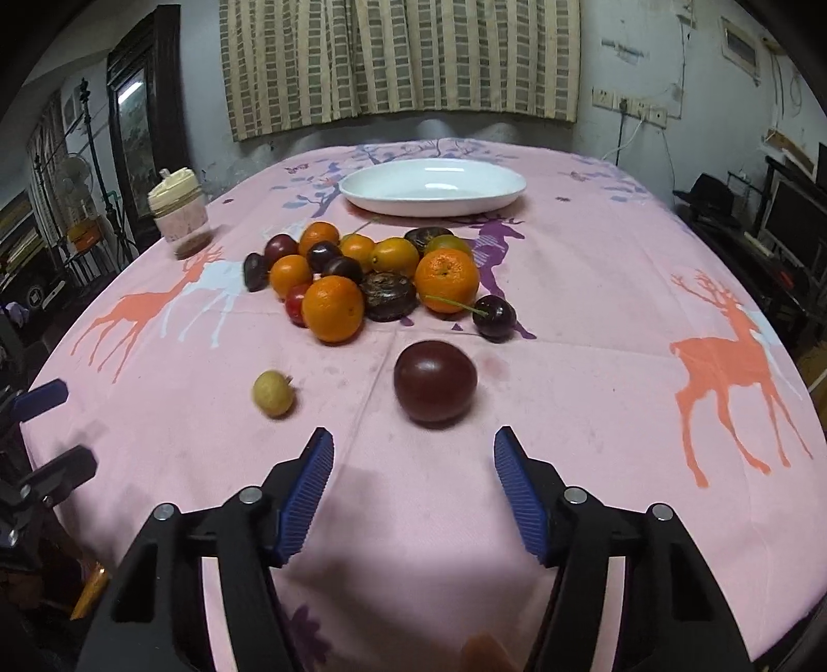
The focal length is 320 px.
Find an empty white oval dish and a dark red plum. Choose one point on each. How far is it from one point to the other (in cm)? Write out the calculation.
Empty white oval dish: at (432, 186), depth ≈ 43.0 cm
Dark red plum: at (434, 382), depth ≈ 14.5 cm
Offset in the image plane ≈ 26.1 cm
Depth offset = 43.0 − 14.5 = 28.5 cm
Distance = √(offset in the image plane² + depth offset²) = √(26.1² + 28.5²) = 38.6 cm
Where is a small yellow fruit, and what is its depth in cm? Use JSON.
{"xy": [273, 393], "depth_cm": 16.1}
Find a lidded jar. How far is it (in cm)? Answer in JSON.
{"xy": [179, 215], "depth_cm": 31.4}
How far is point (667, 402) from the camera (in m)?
0.151
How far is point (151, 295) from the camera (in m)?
0.293
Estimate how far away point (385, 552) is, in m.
0.111
